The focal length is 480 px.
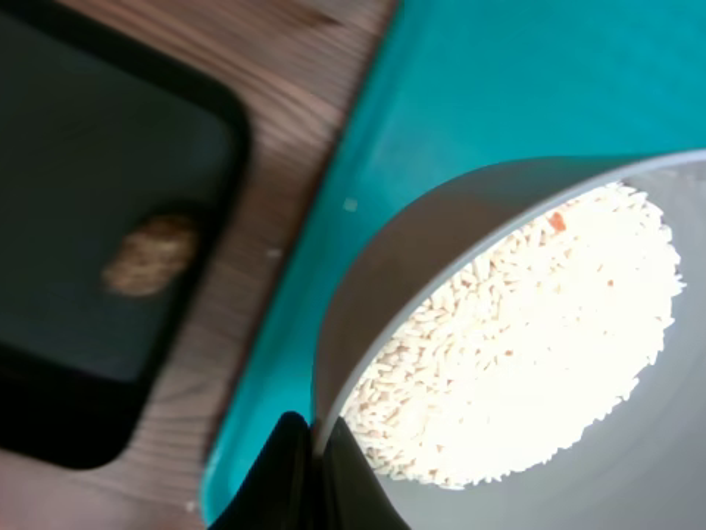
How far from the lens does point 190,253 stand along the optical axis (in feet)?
0.716

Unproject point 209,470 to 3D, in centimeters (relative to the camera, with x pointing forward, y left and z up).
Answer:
(25.7, 7.9, -11.3)

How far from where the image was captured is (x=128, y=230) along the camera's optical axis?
0.754 ft

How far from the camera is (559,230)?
129 mm

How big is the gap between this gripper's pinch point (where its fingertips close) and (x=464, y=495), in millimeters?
71

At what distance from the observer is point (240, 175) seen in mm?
240

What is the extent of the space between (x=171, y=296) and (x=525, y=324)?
0.176 m

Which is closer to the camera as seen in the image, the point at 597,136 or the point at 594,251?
the point at 594,251

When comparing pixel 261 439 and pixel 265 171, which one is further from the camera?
pixel 261 439

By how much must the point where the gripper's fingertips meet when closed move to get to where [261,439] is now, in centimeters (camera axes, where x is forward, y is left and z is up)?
(17.3, 4.3, -6.5)

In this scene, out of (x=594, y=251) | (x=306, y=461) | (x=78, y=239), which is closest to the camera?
(x=306, y=461)

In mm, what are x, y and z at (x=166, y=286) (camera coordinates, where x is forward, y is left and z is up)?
(238, 96, -11)

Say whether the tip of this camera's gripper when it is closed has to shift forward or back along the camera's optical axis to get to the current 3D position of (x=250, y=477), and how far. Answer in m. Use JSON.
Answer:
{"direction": "back", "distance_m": 0.029}

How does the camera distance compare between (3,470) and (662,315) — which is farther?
(3,470)

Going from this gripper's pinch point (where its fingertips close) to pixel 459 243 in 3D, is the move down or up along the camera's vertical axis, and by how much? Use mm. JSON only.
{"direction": "up", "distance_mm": 38}

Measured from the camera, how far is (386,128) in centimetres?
25.1

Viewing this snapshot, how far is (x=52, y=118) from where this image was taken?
0.213 m

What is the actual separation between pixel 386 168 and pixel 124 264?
0.139 meters

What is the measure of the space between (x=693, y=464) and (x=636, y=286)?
0.158 ft

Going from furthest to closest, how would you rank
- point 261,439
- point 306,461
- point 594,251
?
point 261,439, point 594,251, point 306,461

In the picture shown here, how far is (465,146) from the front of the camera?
0.861 feet

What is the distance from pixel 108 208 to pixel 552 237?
199 millimetres

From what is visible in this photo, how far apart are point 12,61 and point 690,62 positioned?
35.3 cm

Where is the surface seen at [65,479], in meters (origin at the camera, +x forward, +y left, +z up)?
(0.248, 0.158, -0.118)

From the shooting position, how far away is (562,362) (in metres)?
0.140

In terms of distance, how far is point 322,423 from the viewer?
0.080 m
